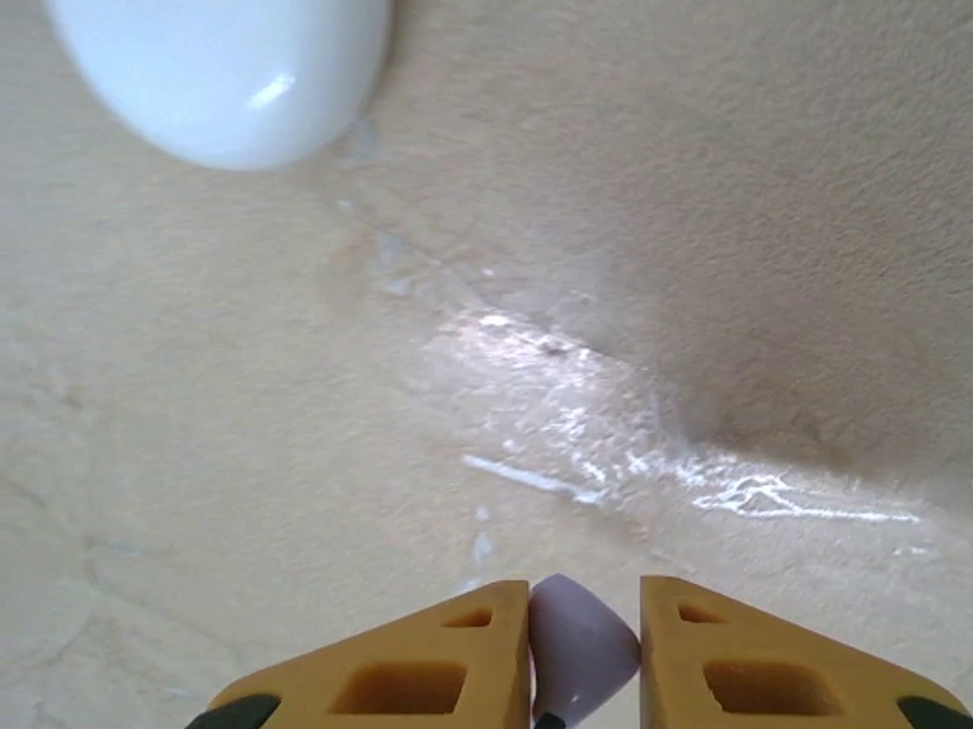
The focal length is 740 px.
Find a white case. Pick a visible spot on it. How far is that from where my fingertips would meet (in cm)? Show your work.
Where the fingertips would meet: pixel (588, 612), depth ≈ 9.4 cm
White case: pixel (216, 21), depth ≈ 9.2 cm
Ahead = object depth − fingertip depth = 9.2 − 9.4 = -0.2 cm
Right of the fingertips ≈ -4.7 cm
Down from the fingertips ≈ -7.5 cm
Distance = √(ahead² + right² + down²) = √((-0.2)² + (-4.7)² + (-7.5)²) = 8.9 cm
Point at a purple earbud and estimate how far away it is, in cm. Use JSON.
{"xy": [585, 649], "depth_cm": 9.1}
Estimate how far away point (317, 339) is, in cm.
13.2
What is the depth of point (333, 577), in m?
0.156
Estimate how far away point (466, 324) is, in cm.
11.9
